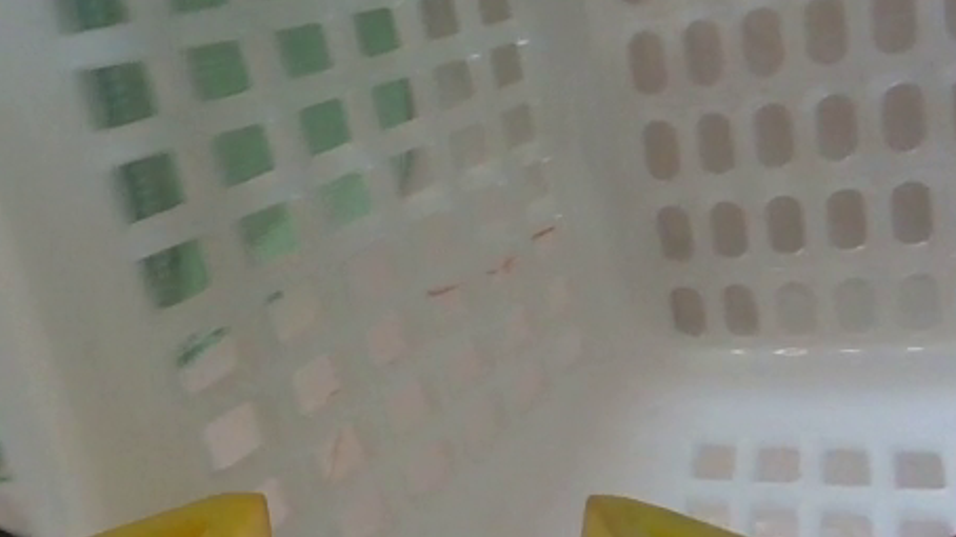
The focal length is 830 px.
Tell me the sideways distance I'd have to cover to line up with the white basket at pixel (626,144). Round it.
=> right 0.04 meters
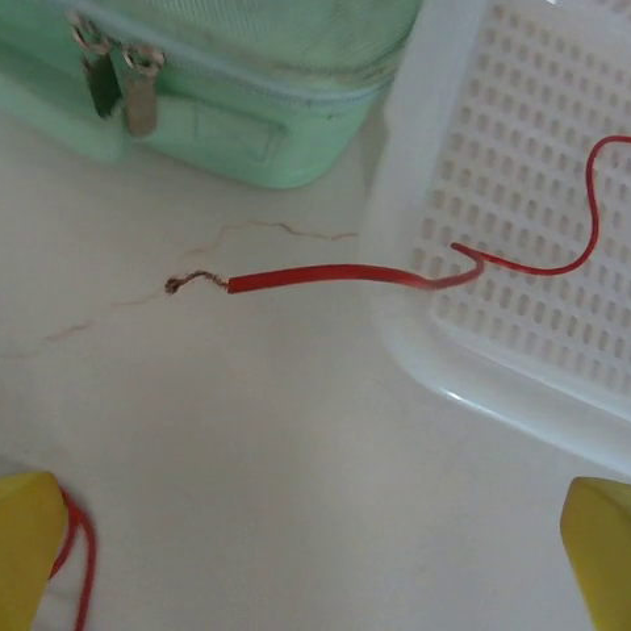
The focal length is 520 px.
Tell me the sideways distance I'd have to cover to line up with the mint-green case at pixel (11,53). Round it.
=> left 0.10 meters
